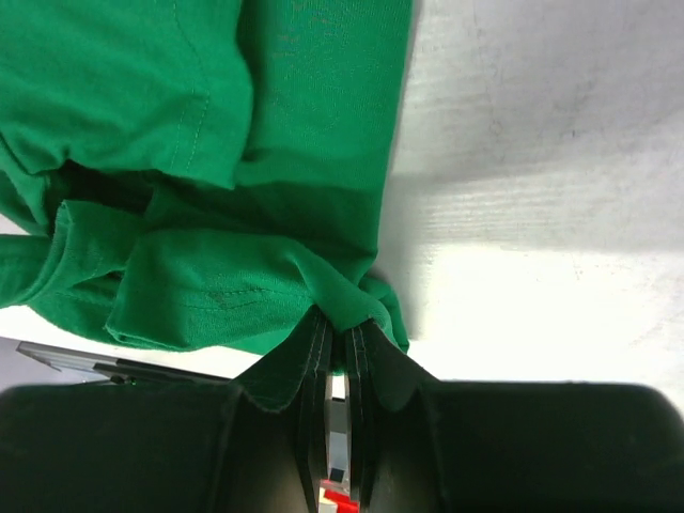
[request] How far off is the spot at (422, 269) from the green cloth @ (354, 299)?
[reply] 7.3 cm
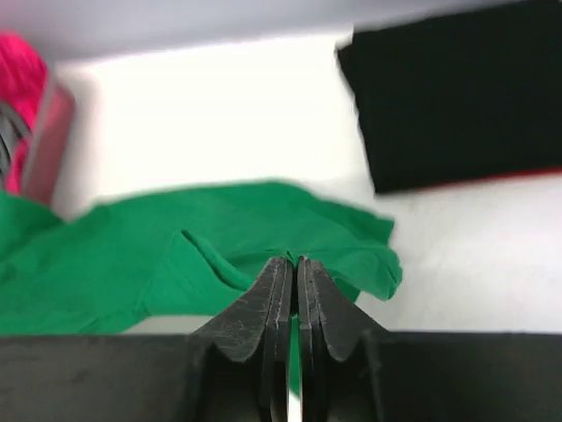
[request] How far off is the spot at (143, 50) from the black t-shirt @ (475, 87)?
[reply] 48.1 cm
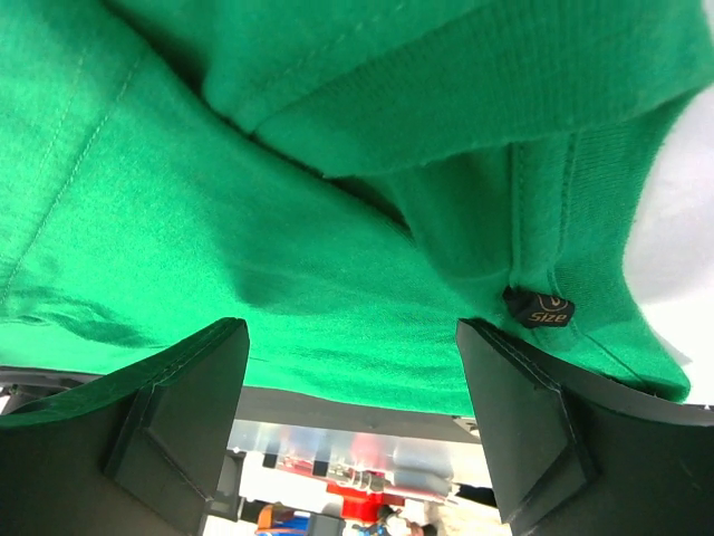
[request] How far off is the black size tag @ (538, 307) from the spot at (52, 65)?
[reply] 11.8 cm
